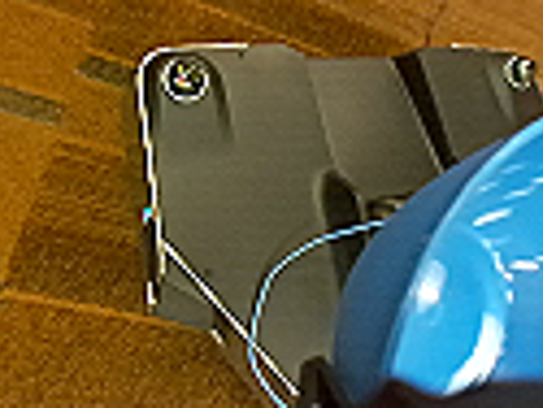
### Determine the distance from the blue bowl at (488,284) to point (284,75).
about 38.4 centimetres

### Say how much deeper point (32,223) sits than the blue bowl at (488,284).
about 46.2 centimetres

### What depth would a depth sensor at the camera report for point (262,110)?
about 47.9 centimetres

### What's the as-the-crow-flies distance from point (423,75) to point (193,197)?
about 40.1 centimetres

